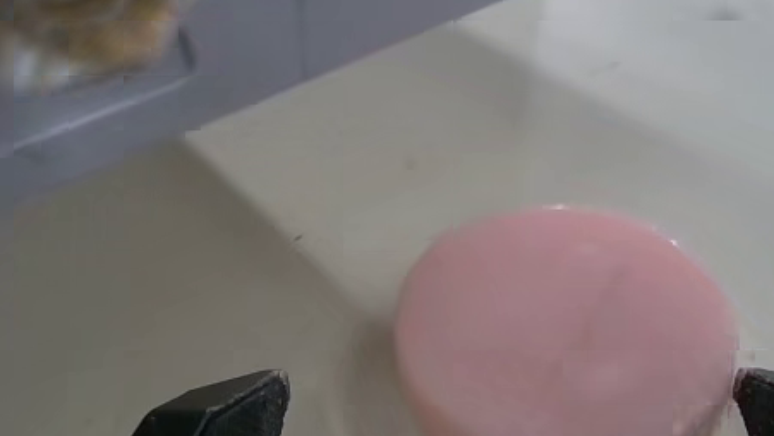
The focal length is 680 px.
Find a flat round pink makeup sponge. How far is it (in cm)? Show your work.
Location: (565, 352)
Endpoints: (395, 332), (732, 383)
Span in the image = sqrt((732 - 395)^2 + (383 - 332)^2) = 341 px
Physical span ≈ 5.0 cm
Distance = focal length * physical span / span in the image = 680 * 5.0 / 341 = 10.0 cm
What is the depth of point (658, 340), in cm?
10.0
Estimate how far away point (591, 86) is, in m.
0.175
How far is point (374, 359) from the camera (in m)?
0.113
